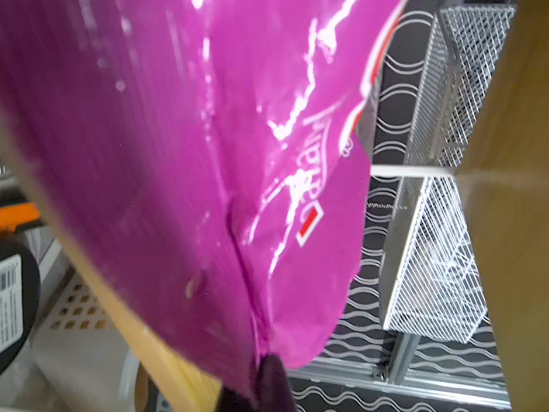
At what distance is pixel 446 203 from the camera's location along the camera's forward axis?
1.190ft

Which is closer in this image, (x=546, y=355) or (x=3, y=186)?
(x=546, y=355)

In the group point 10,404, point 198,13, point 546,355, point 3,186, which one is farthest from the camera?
point 10,404

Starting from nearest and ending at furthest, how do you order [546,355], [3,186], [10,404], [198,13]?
[198,13] → [546,355] → [3,186] → [10,404]

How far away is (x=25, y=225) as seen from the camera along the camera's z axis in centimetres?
27.0

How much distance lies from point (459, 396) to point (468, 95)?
843 mm

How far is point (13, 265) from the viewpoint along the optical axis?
0.25 meters

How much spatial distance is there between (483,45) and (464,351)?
0.73 meters

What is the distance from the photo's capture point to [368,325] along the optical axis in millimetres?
851

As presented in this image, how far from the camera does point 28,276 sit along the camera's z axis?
26.9 centimetres

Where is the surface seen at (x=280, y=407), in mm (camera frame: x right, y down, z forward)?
(1, 36, 82)

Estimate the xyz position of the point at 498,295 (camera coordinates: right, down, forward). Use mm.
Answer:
(130, 47, 242)

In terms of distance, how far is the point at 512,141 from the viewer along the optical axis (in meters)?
0.23

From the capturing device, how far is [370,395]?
38.08 inches

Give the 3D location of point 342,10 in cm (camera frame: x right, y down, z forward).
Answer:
(1.0, -2.7, 5.6)

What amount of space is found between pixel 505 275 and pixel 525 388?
5.4 centimetres

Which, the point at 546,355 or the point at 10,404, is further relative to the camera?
the point at 10,404

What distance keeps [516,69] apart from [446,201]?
156 mm

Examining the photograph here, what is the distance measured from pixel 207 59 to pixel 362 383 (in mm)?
1021

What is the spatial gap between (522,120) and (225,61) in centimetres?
21.6

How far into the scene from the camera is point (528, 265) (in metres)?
0.21

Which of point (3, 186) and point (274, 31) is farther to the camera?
point (3, 186)

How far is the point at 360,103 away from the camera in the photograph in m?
0.07
